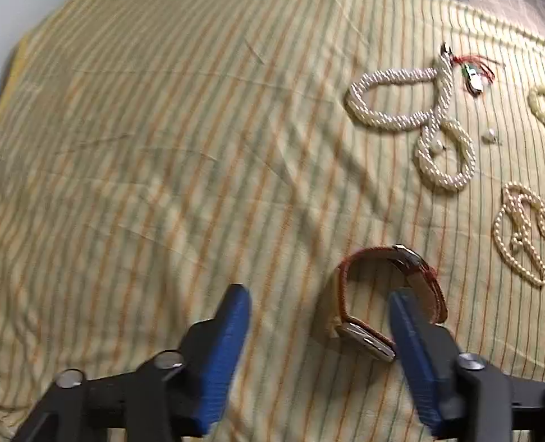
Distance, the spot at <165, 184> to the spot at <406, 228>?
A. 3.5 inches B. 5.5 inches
B
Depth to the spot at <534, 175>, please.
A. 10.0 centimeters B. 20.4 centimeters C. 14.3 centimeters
B
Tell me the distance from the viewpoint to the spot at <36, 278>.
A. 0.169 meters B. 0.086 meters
A
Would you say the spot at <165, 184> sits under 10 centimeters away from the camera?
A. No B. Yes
A
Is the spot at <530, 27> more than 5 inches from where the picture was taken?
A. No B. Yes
B
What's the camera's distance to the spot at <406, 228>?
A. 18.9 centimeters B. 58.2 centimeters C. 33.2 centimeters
A
